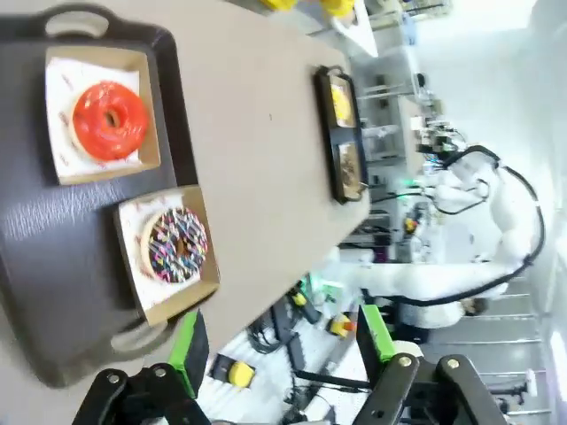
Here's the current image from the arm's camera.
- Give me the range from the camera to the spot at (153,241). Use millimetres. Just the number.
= 342
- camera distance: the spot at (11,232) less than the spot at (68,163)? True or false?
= True.
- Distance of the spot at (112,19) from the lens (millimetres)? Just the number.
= 296
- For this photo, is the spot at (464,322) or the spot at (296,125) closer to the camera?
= spot at (296,125)
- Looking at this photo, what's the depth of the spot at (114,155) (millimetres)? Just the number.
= 299
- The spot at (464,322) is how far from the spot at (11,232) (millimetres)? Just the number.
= 5080
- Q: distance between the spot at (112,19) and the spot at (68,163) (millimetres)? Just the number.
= 184
